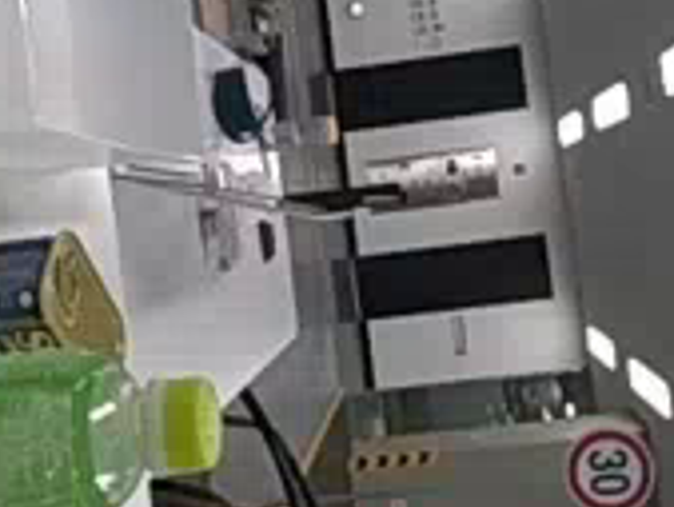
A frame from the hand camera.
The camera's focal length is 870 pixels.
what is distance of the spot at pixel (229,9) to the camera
It's about 467.9 centimeters away.

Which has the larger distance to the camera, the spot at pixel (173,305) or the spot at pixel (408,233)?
The spot at pixel (408,233), I'd say.

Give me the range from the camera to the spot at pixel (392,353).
I'd say 757.8 centimeters.

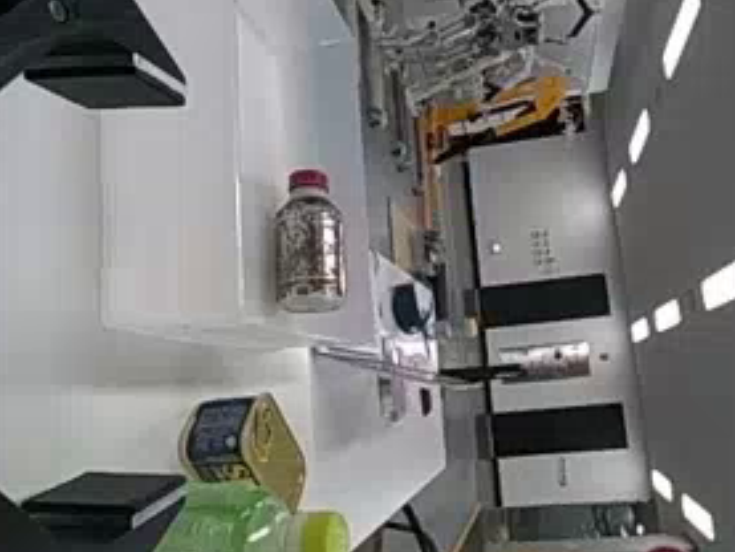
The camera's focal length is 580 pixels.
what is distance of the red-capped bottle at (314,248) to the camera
It's about 51.9 centimeters away.

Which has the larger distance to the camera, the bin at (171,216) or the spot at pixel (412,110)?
The spot at pixel (412,110), I'd say.

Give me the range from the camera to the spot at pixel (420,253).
I'd say 492.0 centimeters.

